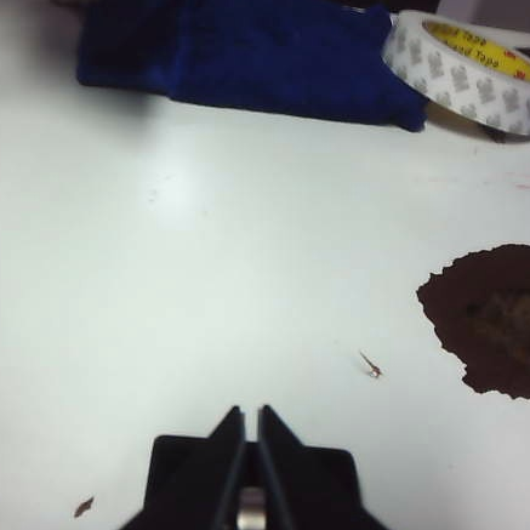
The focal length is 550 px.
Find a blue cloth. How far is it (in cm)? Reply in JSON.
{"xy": [224, 47], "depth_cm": 33.8}
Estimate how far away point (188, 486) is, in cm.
7.7
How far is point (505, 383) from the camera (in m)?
0.19
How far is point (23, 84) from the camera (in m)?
0.30
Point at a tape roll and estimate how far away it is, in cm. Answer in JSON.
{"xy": [443, 57], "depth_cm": 30.7}
